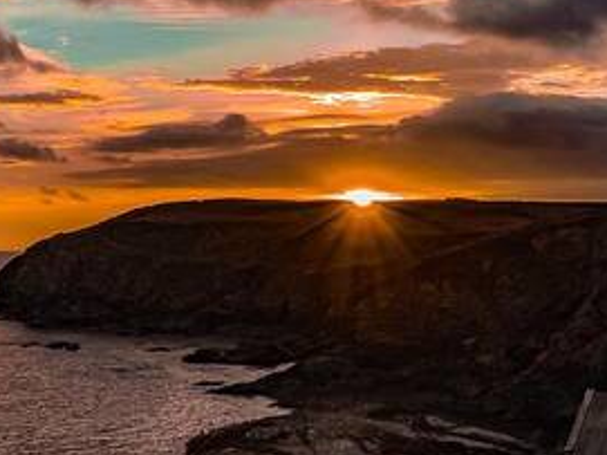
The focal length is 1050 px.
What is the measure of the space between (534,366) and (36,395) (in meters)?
36.8

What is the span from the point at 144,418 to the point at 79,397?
1096cm

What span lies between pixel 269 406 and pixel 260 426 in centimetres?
4796

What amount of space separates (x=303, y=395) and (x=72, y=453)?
2255cm

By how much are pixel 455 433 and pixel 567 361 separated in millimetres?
45860

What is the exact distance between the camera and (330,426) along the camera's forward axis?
81.8ft

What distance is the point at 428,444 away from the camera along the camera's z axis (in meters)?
24.6

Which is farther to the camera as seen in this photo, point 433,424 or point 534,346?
point 534,346

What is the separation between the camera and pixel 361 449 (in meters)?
23.9

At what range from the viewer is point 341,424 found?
25.3m

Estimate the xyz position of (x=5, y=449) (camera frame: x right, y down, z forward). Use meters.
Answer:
(-16.35, 12.17, 59.54)

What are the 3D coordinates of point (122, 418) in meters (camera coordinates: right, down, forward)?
(-11.77, 12.37, 69.97)

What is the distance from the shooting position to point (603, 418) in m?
49.0

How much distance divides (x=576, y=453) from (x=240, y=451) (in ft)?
91.1

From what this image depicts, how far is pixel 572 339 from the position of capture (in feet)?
237

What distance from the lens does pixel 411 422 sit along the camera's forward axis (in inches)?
1099

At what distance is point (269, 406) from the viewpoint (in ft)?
243

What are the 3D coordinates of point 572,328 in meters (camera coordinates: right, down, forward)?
(19.07, 7.14, 73.93)

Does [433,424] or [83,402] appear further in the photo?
[83,402]

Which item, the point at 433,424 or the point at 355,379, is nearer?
the point at 433,424

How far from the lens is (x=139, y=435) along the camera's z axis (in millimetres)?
63424
